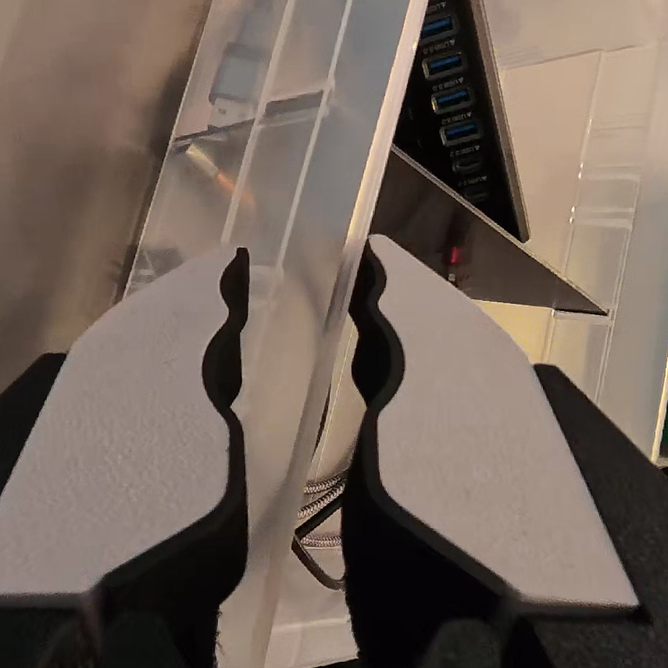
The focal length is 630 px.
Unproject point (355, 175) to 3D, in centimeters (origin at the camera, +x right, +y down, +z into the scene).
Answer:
(0.4, -3.3, 12.6)

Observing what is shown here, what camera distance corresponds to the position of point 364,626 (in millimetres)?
259

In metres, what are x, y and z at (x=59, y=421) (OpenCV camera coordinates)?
(-0.036, 0.011, 0.082)

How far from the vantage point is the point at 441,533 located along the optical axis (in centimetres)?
7.1

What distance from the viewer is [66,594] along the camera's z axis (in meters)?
0.063

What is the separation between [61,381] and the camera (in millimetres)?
88

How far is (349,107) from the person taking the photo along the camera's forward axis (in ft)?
0.432

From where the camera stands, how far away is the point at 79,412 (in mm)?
83

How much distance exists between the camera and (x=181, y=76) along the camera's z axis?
0.647ft

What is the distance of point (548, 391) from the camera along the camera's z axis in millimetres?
91

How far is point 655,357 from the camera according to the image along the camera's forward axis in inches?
12.07
